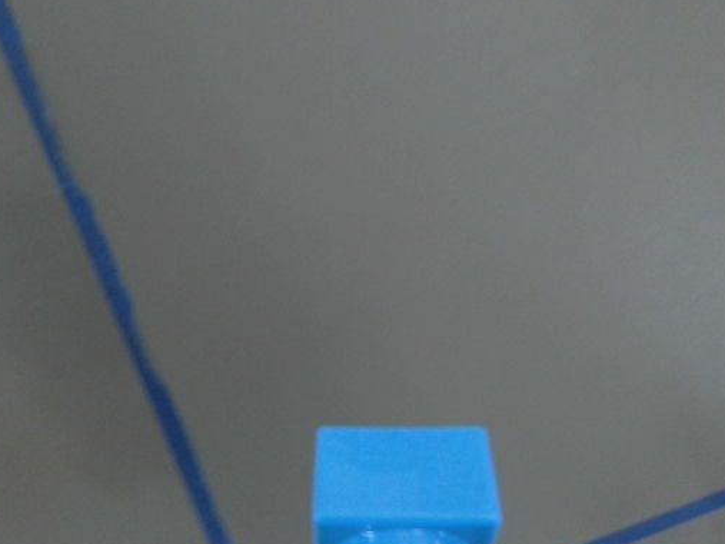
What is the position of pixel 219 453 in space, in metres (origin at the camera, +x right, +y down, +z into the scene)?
(-0.069, 0.088, 0.319)

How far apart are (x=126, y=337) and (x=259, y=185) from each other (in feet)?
0.304

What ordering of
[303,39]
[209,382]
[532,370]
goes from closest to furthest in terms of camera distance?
1. [303,39]
2. [209,382]
3. [532,370]

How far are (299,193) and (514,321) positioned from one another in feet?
0.397

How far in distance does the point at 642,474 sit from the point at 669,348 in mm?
70

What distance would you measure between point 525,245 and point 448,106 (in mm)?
75

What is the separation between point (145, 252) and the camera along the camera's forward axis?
29.6 centimetres

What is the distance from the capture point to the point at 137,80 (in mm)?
282

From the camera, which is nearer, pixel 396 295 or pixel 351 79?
pixel 351 79

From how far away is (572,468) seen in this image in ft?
1.135

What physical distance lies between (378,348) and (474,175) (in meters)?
0.093

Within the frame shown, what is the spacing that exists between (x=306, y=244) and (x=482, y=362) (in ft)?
0.344

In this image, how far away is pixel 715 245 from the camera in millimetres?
333

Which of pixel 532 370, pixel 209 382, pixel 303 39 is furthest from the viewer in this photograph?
pixel 532 370

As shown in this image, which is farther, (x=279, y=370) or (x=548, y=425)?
(x=548, y=425)

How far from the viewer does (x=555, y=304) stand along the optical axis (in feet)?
1.073

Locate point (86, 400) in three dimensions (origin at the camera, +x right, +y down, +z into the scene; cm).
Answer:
(-12.8, 5.9, 30.5)

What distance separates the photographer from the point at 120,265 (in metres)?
0.296

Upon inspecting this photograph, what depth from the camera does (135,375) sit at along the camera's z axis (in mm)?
306

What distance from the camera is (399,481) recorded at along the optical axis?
0.424ft

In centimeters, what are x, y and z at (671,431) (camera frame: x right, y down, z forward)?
(16.1, 8.3, 35.0)

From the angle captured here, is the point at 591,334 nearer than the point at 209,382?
No

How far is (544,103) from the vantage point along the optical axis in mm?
307
